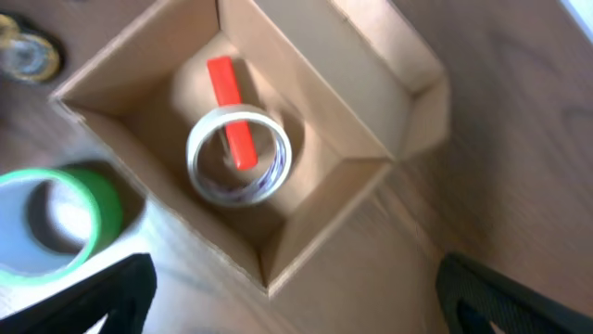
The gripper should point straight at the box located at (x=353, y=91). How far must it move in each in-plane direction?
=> 2in to the right / 1in up
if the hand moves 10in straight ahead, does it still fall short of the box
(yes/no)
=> no
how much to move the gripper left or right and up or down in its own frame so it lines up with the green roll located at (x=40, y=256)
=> 9in to the left / 4in down
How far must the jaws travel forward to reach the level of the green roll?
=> 5in
